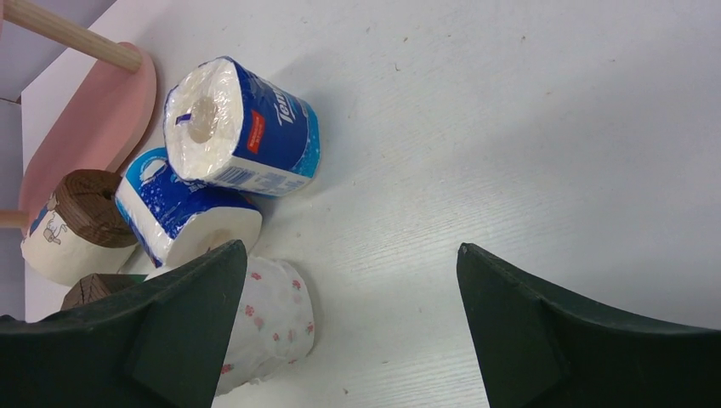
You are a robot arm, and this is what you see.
- What distance is the spot at pixel <689, 19> from the camera at (centimeters)? Just the number.
= 24.8
- Which one is more distant from the lens: the spot at pixel <269, 126> or the spot at pixel <639, 275>?
= spot at pixel <269, 126>
- the depth at the spot at pixel <553, 184> (centimeters)? Just the number.
= 27.6
- Please tell me whether the spot at pixel <421, 21> or the spot at pixel <445, 357> is farther from the camera.
= spot at pixel <421, 21>
- What's the camera's distance to the spot at pixel <583, 263> (centimeters)? Just the number.
= 26.1
